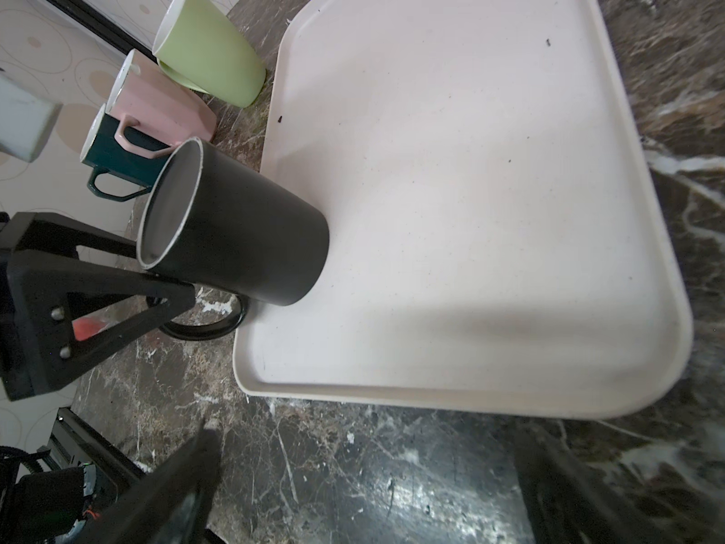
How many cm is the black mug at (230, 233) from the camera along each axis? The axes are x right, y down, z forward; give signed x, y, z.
(-8.2, -1.9, 17.6)
